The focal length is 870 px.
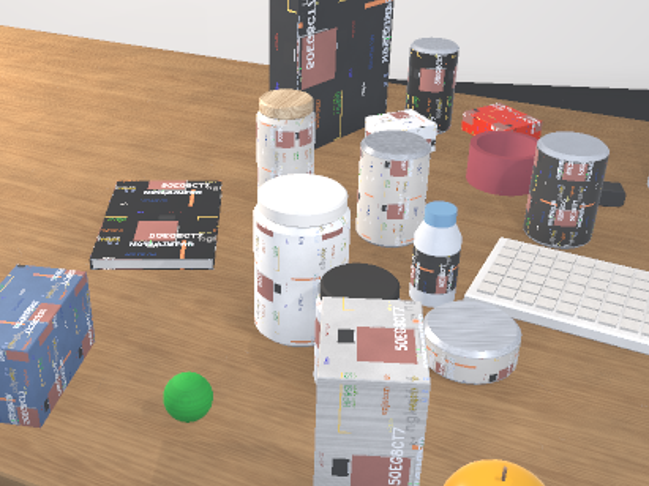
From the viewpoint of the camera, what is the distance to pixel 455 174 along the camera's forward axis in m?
1.117

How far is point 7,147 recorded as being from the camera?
1152 mm

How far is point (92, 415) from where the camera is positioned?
0.695 m

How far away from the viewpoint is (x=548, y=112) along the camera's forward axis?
4.318ft

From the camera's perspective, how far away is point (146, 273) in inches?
34.87

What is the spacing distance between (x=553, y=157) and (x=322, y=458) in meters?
0.509

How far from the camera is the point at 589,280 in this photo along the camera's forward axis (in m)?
0.876

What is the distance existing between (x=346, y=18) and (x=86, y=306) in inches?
22.22

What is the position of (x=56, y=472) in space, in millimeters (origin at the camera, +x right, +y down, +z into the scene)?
(-200, 171, 639)

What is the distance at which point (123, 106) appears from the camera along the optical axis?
1.295m

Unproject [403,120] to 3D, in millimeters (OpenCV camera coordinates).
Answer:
(105, -163, 1167)

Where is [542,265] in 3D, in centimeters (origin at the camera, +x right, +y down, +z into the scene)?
(22.1, 2.3, 89.3)

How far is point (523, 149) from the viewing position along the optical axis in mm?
1115

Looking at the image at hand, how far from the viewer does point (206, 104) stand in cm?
130.9
